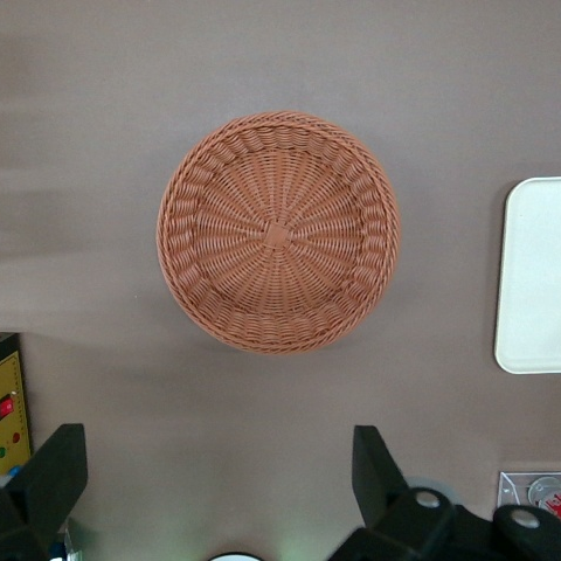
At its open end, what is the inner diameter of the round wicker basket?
0.27 m
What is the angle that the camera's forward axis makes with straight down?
11 degrees
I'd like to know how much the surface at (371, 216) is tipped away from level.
58 degrees
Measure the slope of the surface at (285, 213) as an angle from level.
4 degrees
